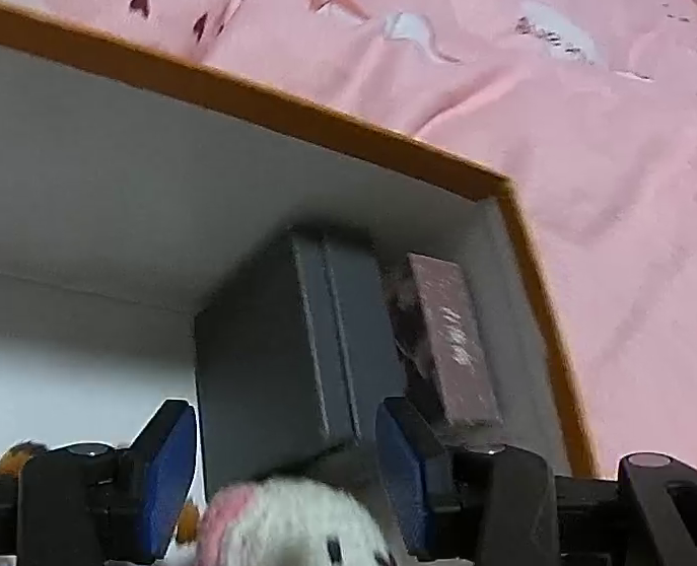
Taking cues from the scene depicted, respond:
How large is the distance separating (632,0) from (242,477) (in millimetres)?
856

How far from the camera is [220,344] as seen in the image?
0.861ft

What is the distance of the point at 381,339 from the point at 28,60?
13.3 centimetres

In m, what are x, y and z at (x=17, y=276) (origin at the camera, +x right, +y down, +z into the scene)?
(-0.114, -0.001, 0.244)

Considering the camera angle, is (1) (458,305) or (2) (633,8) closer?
(1) (458,305)

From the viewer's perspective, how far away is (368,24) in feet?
1.28

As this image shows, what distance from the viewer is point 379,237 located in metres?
0.26

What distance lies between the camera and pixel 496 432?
9.13 inches

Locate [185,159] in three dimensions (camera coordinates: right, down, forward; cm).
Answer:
(-4.6, -3.5, 20.8)

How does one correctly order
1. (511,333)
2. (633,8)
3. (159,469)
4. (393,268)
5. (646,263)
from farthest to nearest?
(633,8) > (646,263) > (393,268) > (511,333) > (159,469)

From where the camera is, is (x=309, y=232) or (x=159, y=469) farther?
(x=309, y=232)

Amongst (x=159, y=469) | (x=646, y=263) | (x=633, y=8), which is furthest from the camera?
(x=633, y=8)

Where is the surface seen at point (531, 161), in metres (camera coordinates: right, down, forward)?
(0.086, -0.056, 0.343)

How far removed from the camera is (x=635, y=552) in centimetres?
8.3

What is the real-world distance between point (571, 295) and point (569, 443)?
116mm

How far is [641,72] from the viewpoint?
2.330 feet

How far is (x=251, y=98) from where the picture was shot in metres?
0.19

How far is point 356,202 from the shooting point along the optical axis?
0.24 metres

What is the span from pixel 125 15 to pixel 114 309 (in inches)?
5.06

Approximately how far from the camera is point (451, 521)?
0.346ft

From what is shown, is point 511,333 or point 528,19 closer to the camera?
point 511,333

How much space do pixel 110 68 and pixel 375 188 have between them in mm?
94

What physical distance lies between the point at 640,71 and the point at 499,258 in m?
0.57
